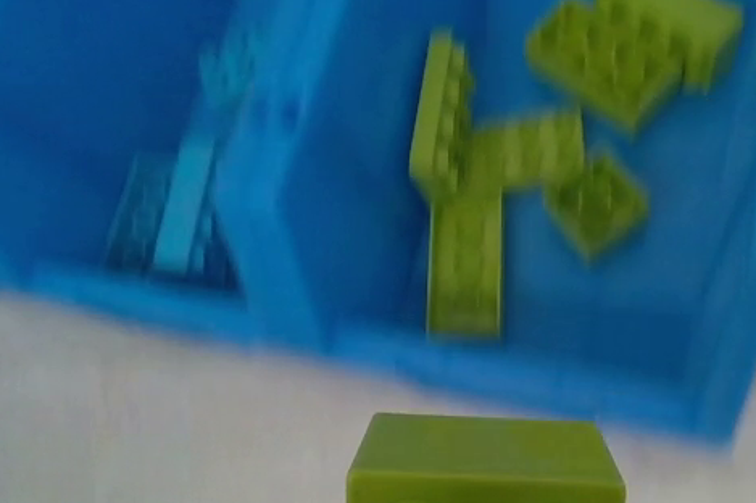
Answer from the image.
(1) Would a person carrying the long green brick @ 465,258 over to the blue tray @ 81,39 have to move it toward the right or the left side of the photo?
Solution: left
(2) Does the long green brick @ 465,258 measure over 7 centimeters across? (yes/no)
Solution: No.
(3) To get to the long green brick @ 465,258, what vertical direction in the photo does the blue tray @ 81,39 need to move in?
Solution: down
